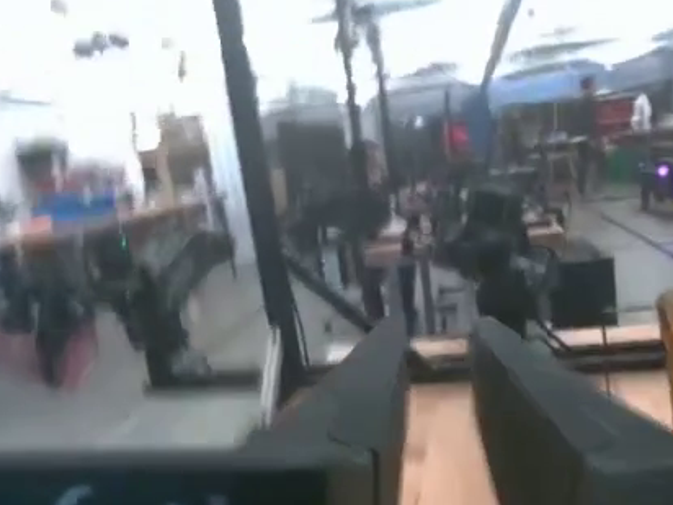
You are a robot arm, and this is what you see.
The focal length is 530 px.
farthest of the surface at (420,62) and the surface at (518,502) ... surface at (420,62)
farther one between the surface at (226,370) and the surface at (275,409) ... surface at (226,370)
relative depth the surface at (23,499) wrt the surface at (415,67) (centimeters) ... -307.7
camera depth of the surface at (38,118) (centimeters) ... 314.0
